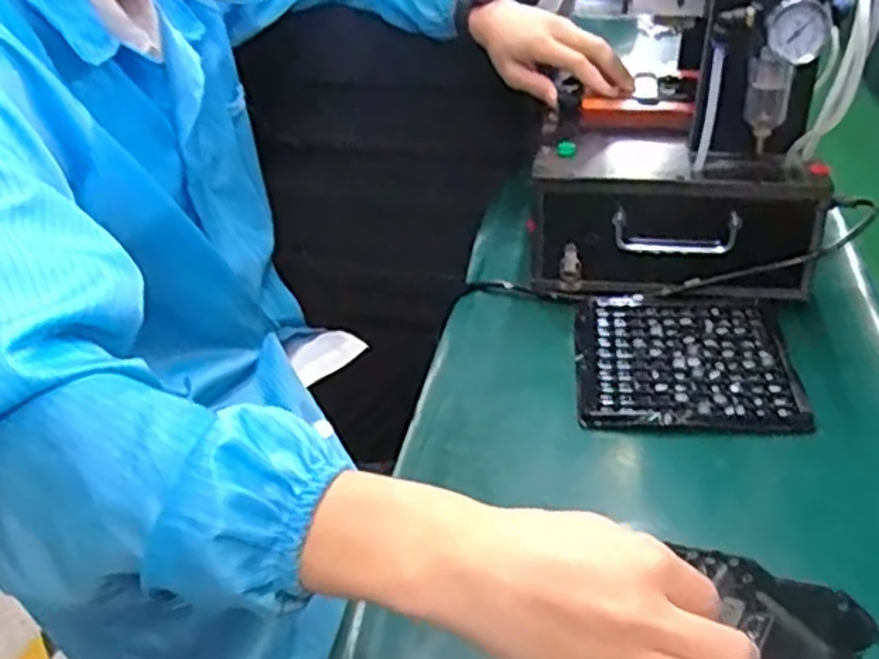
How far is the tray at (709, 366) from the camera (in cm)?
63.1
